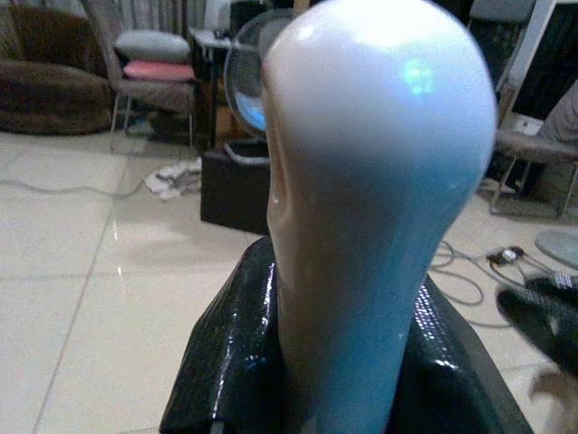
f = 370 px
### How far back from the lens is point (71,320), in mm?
Approximately 899mm.

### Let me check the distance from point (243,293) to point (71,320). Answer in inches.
The distance is about 40.0in.

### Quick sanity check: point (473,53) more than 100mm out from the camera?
Nope

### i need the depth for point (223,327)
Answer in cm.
5.9cm, roughly.

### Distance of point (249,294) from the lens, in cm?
Maybe 6.4cm.

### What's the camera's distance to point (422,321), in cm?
I'd estimate 6.1cm.

